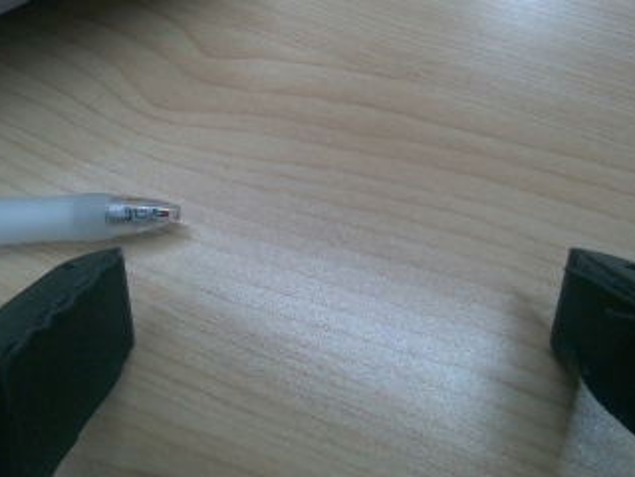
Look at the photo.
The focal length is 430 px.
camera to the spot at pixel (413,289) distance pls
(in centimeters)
~10.3cm
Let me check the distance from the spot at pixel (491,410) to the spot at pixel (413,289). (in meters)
~0.030m
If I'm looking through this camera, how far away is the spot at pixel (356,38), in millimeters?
~141mm
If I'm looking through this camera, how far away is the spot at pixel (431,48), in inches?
~5.5in
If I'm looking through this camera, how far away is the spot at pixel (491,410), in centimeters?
~9.2cm
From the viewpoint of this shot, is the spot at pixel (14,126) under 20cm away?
Yes
